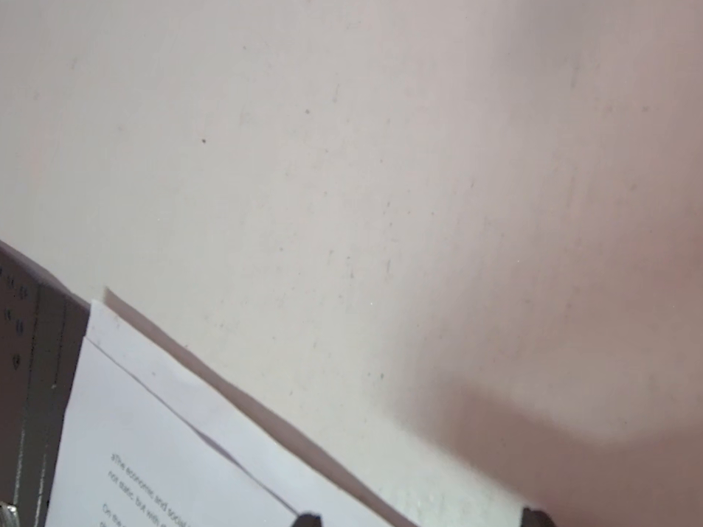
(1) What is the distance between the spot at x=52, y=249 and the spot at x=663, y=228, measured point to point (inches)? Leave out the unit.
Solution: 9.3
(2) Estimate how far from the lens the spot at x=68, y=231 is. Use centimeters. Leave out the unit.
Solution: 22.2
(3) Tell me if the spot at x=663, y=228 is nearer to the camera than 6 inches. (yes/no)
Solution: Yes
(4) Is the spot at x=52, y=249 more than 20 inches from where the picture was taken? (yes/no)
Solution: No
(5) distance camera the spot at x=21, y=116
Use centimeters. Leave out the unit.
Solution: 25.3
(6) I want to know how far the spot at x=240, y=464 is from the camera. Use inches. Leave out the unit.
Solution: 6.0
